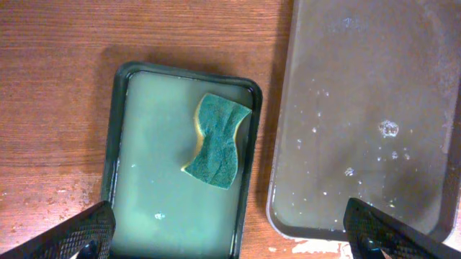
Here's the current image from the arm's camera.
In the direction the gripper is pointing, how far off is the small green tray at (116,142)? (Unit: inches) It's 8.0 in.
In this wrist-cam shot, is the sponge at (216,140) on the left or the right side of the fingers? Left!
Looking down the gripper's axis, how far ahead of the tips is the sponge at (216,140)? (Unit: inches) 8.1 in ahead.
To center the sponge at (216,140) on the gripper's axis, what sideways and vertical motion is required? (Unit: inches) The in-plane displacement from the gripper axis to the sponge at (216,140) amounts to 0.8 in to the left and 3.1 in down.
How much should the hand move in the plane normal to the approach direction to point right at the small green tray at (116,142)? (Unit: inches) Move the gripper 6.1 in to the left and 3.2 in down.
